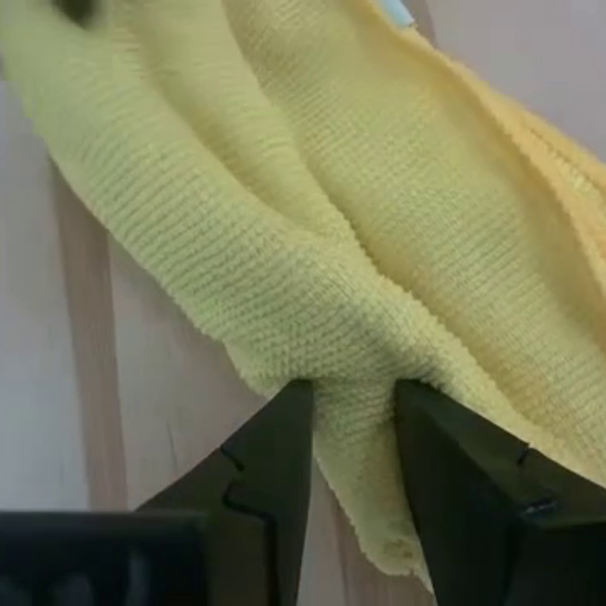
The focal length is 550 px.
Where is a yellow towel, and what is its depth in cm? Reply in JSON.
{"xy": [381, 233], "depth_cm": 11.6}
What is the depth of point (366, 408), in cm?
10.4
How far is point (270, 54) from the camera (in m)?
0.127
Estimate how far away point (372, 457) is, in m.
0.104
